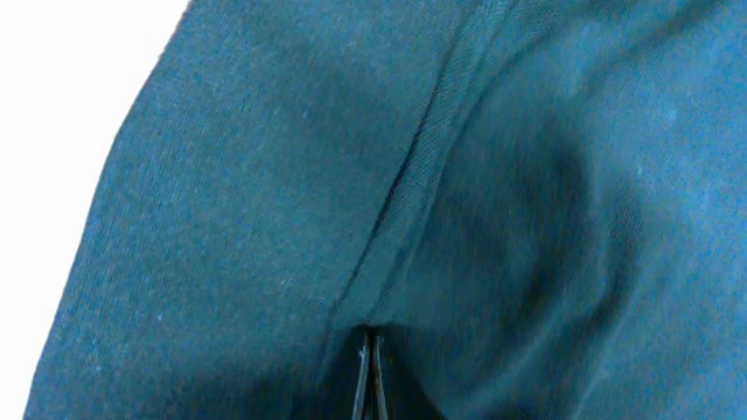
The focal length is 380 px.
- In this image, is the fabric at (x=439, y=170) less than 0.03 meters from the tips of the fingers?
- no
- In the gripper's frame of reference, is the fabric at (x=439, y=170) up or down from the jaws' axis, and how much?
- up: 0.033 meters
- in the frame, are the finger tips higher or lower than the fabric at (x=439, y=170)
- lower
